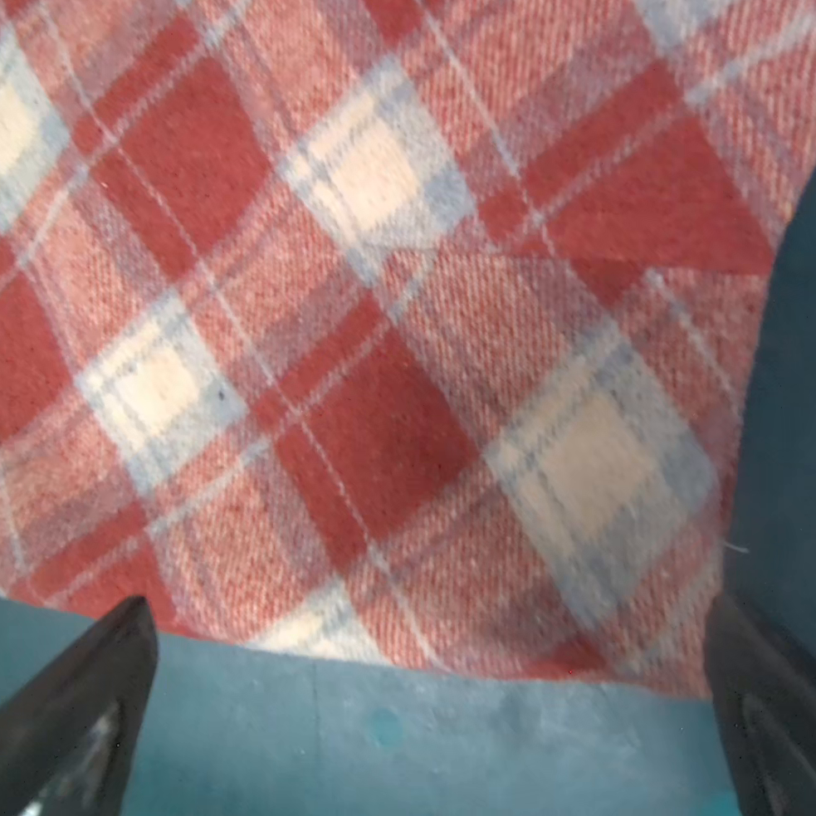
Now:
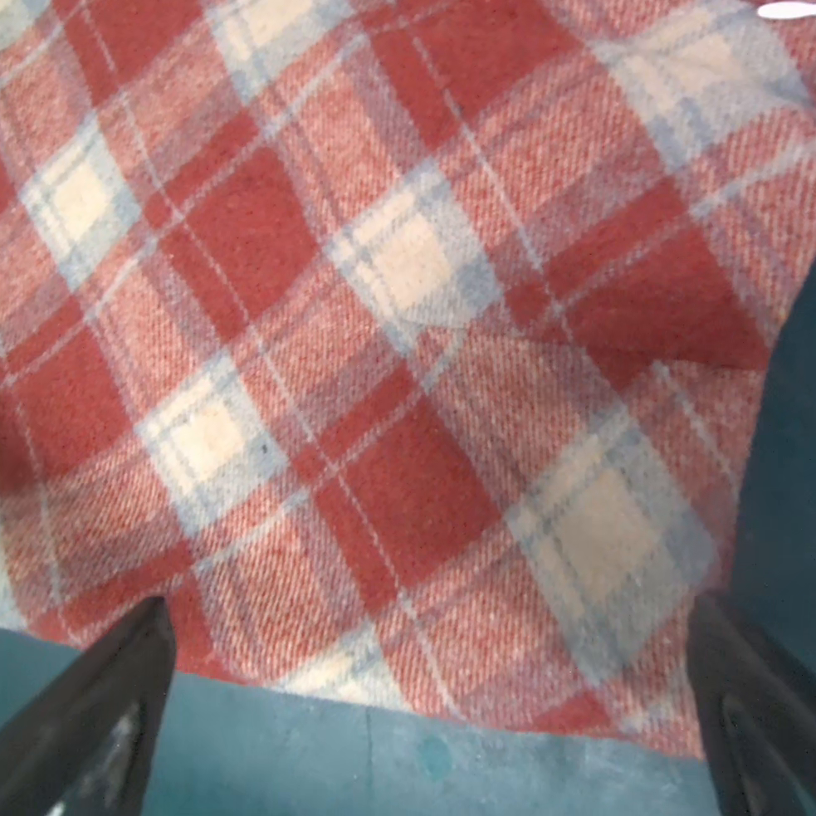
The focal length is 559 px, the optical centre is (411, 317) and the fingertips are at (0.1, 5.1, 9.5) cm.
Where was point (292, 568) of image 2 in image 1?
[251, 525]
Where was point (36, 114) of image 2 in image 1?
out of view
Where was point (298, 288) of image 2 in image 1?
[251, 216]
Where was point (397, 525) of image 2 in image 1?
[365, 472]
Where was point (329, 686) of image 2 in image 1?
[301, 644]
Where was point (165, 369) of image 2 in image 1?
[105, 314]
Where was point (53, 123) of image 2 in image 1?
out of view
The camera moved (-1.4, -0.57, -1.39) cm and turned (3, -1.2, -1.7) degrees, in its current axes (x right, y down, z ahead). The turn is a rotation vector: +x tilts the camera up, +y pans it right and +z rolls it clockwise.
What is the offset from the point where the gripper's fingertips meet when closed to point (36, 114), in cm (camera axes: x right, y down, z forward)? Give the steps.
Same point in image 1: out of view, so can't triangulate
Depth ≈ 20.0 cm
Right of the camera ≈ -13.4 cm
Down from the camera ≈ -6.8 cm
Offset = (right, down, depth) − fingertips = (-13.4, -6.8, 20.0) − (0.1, 5.1, 9.5) = (-13.5, -11.9, 10.5) cm
Between the fingers? no
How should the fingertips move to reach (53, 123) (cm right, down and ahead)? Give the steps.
Same point in image 1: out of view, so can't triangulate
Depth ≈ 19.8 cm
Right of the camera ≈ -12.7 cm
Down from the camera ≈ -6.4 cm
Offset = (right, down, depth) − fingertips = (-12.7, -6.4, 19.8) − (0.1, 5.1, 9.5) = (-12.8, -11.5, 10.3) cm
Between the fingers? no
